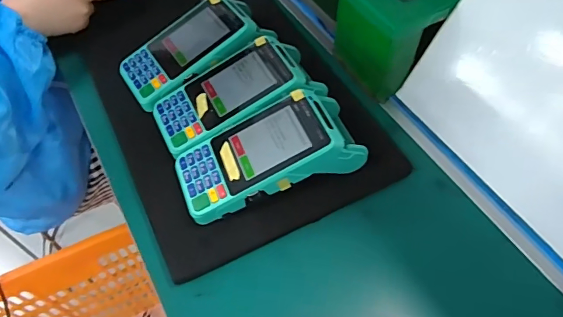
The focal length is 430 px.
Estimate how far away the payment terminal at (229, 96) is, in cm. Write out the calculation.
Edge pixels: (155, 120), (300, 59)
Actual size: about 16.5 cm
Size in the image = sqrt((300 - 155)^2 + (120 - 59)^2) = 157 px
Depth = focal length * actual size / size in the image = 430 * 16.5 / 157 = 45.2 cm
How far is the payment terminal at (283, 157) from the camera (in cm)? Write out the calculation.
Edge pixels: (187, 209), (364, 146)
Actual size: about 17.9 cm
Size in the image = sqrt((364 - 187)^2 + (209 - 146)^2) = 188 px
Depth = focal length * actual size / size in the image = 430 * 17.9 / 188 = 40.9 cm
